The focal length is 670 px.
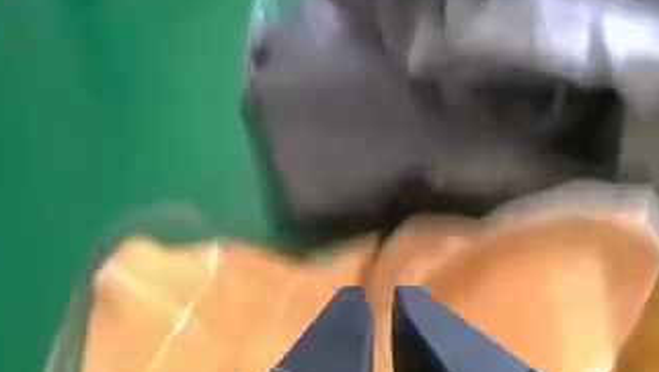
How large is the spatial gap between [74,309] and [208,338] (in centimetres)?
15.2

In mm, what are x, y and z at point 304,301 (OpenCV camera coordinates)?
(-9, 42, 244)

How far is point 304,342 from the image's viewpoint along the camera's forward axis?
0.272ft

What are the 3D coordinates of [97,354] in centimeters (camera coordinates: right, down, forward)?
(-7.6, 5.6, 21.7)

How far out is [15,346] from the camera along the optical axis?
13.16 inches

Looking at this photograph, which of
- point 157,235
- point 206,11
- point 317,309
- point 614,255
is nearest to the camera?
point 614,255

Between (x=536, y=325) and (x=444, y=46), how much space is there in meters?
0.117

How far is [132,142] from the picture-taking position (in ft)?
1.443

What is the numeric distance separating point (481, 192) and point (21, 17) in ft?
1.453

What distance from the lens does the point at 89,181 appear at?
415mm

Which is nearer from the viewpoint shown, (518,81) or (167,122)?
(518,81)

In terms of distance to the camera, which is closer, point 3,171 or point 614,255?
point 614,255

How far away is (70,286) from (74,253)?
23 millimetres

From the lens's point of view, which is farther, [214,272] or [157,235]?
[157,235]

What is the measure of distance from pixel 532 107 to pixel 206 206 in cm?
21.8

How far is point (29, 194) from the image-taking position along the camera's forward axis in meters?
0.405

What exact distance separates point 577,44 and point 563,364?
115mm

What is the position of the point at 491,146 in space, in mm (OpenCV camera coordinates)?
(60, -14, 249)

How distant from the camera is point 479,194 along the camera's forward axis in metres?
0.248

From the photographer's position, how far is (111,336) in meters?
0.220

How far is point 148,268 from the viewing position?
9.25 inches

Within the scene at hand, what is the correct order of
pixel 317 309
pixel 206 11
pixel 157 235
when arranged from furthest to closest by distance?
pixel 206 11
pixel 157 235
pixel 317 309

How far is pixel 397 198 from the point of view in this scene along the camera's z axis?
0.826 ft
